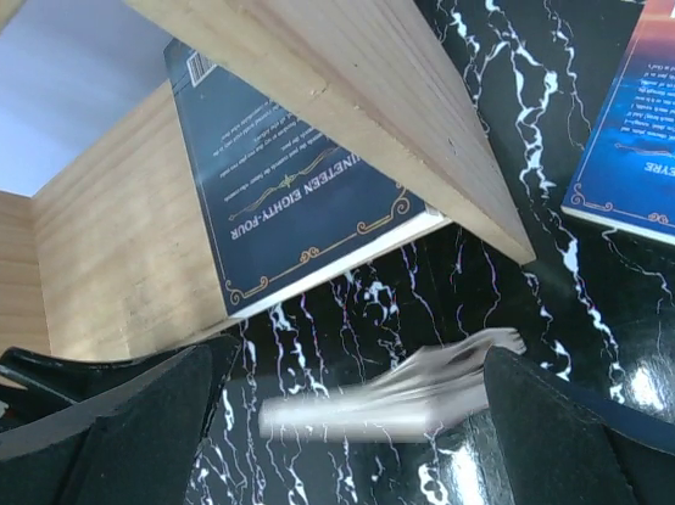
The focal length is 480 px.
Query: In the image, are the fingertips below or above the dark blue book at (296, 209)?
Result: The fingertips appear below the dark blue book at (296, 209) in the image.
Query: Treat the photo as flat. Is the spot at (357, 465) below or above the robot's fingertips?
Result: The spot at (357, 465) appears below the robot's fingertips in the photo.
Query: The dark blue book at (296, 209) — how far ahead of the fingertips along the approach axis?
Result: In the pointing direction, the distance still to close between the jaws and the dark blue book at (296, 209) is 0.133 metres.
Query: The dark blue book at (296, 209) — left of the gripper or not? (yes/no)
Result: yes
